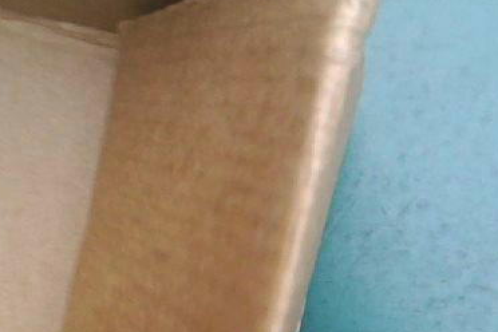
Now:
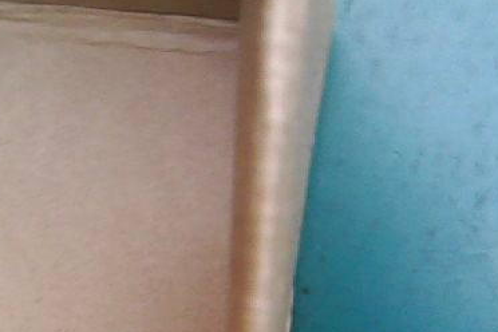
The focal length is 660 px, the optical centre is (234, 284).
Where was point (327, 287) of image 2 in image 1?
hidden
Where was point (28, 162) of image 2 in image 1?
[55, 164]
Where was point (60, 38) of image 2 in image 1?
[90, 70]
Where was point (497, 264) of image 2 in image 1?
[415, 258]
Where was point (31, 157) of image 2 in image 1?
[57, 159]
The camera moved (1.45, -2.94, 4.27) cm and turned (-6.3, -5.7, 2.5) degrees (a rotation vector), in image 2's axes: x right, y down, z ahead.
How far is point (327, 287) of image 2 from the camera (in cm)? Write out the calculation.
Match in image 1: hidden, so can't triangulate
Depth by eye ≈ 16.9 cm
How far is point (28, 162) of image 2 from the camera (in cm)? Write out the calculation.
Match in image 1: (55, 164)
Lens distortion: small
Corrected for the turn = (55, 164) rotated by (6.3, 5.7, -2.5) degrees = (114, 97)
Shift in x = 114 - 28 = 86 px
Pixels from centre = 114 - 234 = -120 px
Depth = (focal length * move right - pixels from centre * move ahead) / shift = (660 * 1.45 - (-120) * 4.27) / 86 = (957 - (-512.4)) / 86 = 1469.4 / 86 = 17.1 cm
